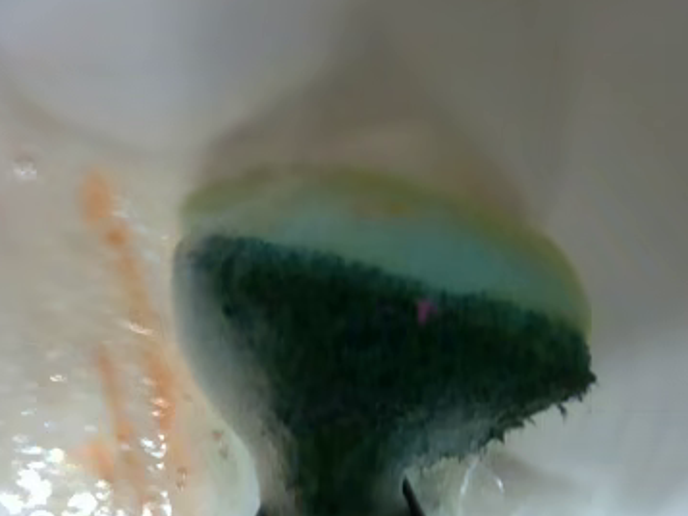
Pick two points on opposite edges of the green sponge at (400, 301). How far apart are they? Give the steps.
True span ≈ 5.3 cm
Endpoints: (212, 397), (534, 234)
Span in the image = sqrt((534 - 212)^2 + (397 - 234)^2) = 361 px
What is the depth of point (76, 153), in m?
0.084
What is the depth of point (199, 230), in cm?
8.5
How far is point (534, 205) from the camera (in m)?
0.093
